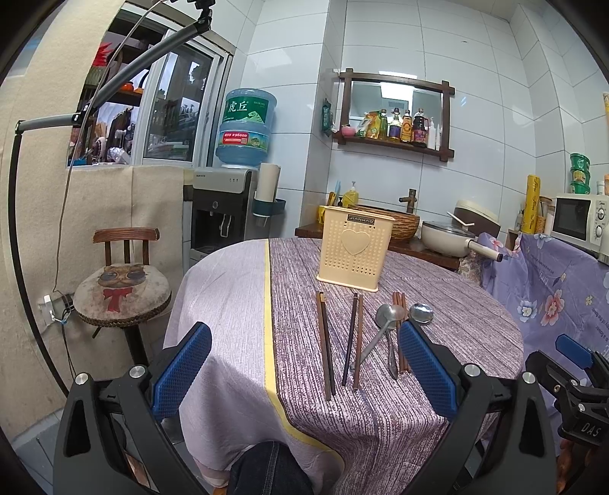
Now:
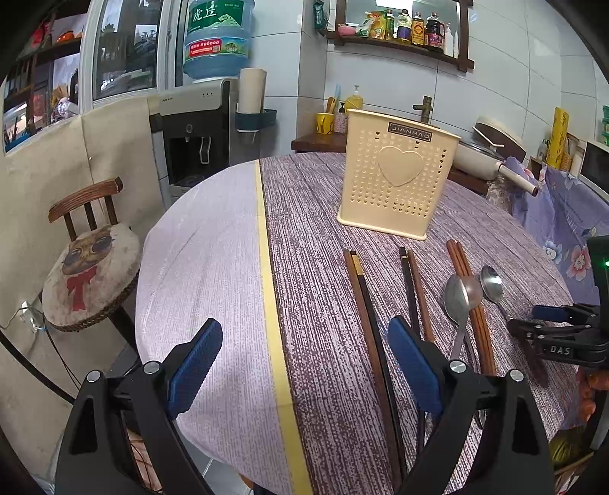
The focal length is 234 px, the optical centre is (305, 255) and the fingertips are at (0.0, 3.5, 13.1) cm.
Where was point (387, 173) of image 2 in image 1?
[347, 246]
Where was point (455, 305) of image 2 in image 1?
[382, 318]
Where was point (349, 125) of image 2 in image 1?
[324, 218]
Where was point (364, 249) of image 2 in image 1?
[329, 293]
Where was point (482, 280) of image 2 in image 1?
[411, 309]
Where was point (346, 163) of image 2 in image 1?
[322, 241]
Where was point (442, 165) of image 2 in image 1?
[382, 239]
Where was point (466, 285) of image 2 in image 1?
[393, 308]
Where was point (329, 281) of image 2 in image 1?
[303, 304]
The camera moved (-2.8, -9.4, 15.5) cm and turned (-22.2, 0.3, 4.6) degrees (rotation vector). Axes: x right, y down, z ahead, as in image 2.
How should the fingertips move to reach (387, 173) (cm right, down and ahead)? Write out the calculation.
In image 1: (347, 246)
Lens distortion: too large to triangulate
Depth by eye: about 25.8 cm
Right of the camera: about 10.0 cm
Down from the camera: about -10.0 cm
Offset = (right, down, depth) - fingertips = (10.0, -10.0, 25.8) - (0.0, 3.5, 13.1) = (10.0, -13.5, 12.7) cm
Would closing now pinch that exact spot? no
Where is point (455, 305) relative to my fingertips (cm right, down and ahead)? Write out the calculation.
In image 1: (382, 318)
Lens distortion: noticeable, but triangulation still works here
Without the rotation = (382, 318) rotated by (22.2, -0.3, -4.6) degrees = (380, 220)
Parallax in y = 220 - 305 = -85 px
Pixels from centre = 220 - 255 = -35 px
Depth = (focal length * move down - pixels from centre * move ahead) / parallax = (234 * (-9.4) - (-35) * 15.5) / (-85) = (-2199.6 - (-542.5)) / (-85) = -1657.1 / (-85) = 19.5 cm
Right of the camera: about 15.0 cm
Down from the camera: about 5.0 cm
Offset = (right, down, depth) - fingertips = (15.0, 5.0, 19.5) - (0.0, 3.5, 13.1) = (15.0, 1.5, 6.4) cm
Would closing now pinch that exact spot? no
